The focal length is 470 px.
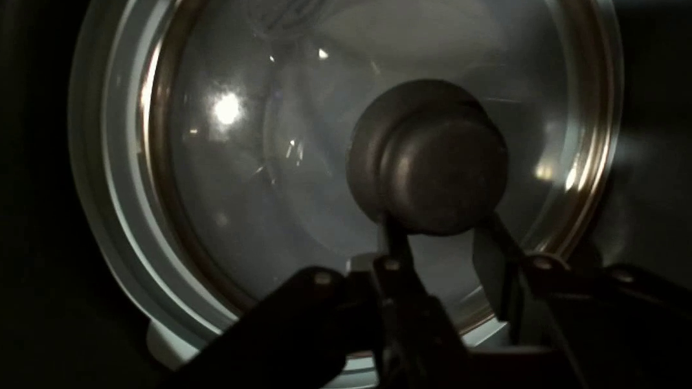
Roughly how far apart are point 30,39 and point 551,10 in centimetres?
19.4

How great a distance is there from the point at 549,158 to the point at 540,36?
54 mm

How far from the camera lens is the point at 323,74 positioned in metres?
0.202

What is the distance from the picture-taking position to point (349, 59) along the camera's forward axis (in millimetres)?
200

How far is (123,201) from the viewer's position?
0.197 metres

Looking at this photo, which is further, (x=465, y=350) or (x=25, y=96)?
(x=25, y=96)

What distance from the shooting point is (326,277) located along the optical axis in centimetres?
11.9

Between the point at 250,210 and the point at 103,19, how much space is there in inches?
3.60

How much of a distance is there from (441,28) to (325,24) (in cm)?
4.8

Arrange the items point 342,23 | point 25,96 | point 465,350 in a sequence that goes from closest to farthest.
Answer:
point 465,350
point 25,96
point 342,23

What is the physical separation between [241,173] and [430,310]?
13.2 cm

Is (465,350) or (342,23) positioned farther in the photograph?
(342,23)

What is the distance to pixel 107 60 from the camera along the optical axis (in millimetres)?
183

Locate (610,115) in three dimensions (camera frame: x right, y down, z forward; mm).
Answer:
(114, -34, 202)

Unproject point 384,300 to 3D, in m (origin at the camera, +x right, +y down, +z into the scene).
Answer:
(0.009, 0.024, 0.108)

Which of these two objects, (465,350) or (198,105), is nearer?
(465,350)

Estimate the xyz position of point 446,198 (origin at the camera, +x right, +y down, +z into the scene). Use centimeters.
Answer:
(3.2, 0.1, 15.1)

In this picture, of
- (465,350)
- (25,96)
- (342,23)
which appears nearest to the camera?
(465,350)

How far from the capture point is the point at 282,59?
20.0 centimetres

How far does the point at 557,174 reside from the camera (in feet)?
0.710

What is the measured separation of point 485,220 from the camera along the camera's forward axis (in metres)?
0.162

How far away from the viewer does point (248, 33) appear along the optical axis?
0.641ft

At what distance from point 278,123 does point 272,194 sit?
32mm
